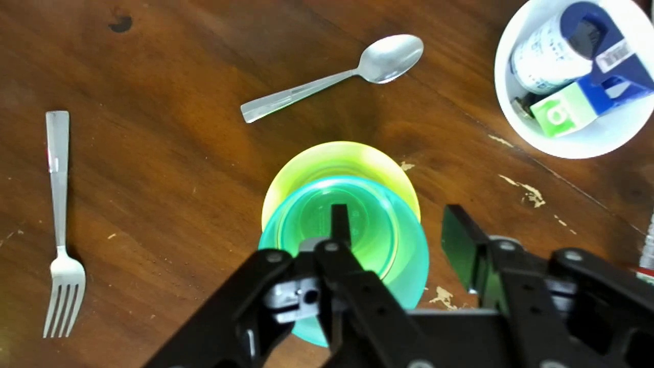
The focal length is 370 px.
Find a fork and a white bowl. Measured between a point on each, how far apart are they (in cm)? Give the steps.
Fork: at (67, 270), depth ≈ 32.0 cm
White bowl: at (591, 142), depth ≈ 30.3 cm
Gap across the image ≈ 44.8 cm
Depth gap = 32.0 - 30.3 = 1.7 cm
Distance = sqrt(gap across the image^2 + depth gap^2) = sqrt(44.8^2 + 1.7^2) = 44.8 cm
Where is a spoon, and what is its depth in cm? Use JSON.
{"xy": [391, 55], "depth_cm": 32.3}
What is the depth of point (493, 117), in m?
0.330
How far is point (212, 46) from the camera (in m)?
0.319
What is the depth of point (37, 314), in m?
0.323
